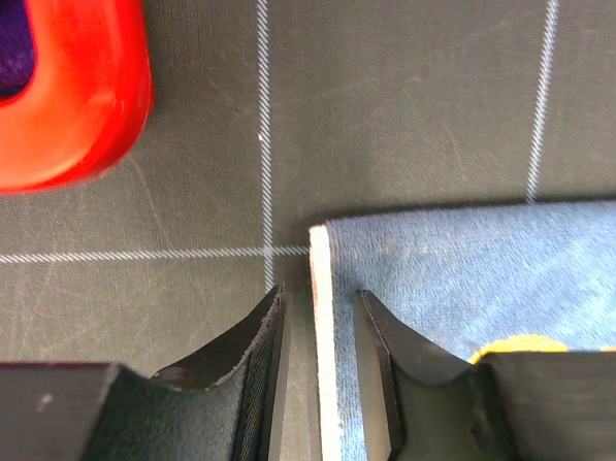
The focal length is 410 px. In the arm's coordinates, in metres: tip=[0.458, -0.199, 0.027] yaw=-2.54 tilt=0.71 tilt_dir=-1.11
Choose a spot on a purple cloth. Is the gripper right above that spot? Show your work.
Purple cloth: at (17, 51)
Spot straight below the gripper: (321, 298)
Offset right in the image: about -0.080 m
Offset up in the image: about 0.074 m
Image right, in the arm's axes = (cos(yaw), sin(yaw)) = (cos(-2.54), sin(-2.54)) = (-0.824, -0.566)
Image up, in the arm's axes = (-sin(yaw), cos(yaw)) = (0.566, -0.824)
Move = offset right * image right + offset up * image up = -0.080 * (-0.824, -0.566) + 0.074 * (0.566, -0.824) = (0.108, -0.016) m
Target = tip + move = (0.458, -0.199) + (0.108, -0.016) = (0.566, -0.215) m
Length of the move = sqrt(0.108^2 + (-0.016)^2) = 0.109 m
Lined up (within 0.02 m)? 0.109 >= 0.02, so no
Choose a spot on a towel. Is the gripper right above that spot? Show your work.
Towel: at (560, 275)
Spot straight below the gripper: (321, 298)
Offset right in the image: about 0.097 m
Offset up in the image: about 0.006 m
Image right, in the arm's axes = (cos(yaw), sin(yaw)) = (cos(-2.54), sin(-2.54)) = (-0.824, -0.566)
Image up, in the arm's axes = (-sin(yaw), cos(yaw)) = (0.566, -0.824)
Move = offset right * image right + offset up * image up = 0.097 * (-0.824, -0.566) + 0.006 * (0.566, -0.824) = (-0.077, -0.060) m
Target = tip + move = (0.458, -0.199) + (-0.077, -0.060) = (0.381, -0.259) m
Length of the move = sqrt((-0.077)^2 + (-0.060)^2) = 0.098 m
Lined up (within 0.02 m)? 0.098 >= 0.02, so no
